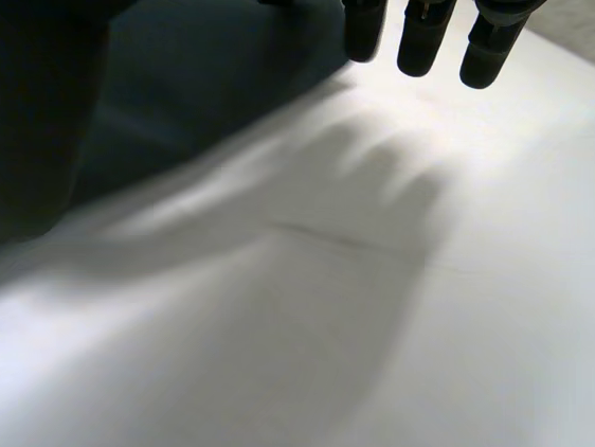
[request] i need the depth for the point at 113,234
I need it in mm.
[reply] 135 millimeters
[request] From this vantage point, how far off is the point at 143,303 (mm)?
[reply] 122 millimeters
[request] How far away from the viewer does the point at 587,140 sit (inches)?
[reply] 12.1 inches
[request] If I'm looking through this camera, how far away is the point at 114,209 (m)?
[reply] 0.143 meters
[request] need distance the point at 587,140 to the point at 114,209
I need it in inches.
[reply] 12.8 inches
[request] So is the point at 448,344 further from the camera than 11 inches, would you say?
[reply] no
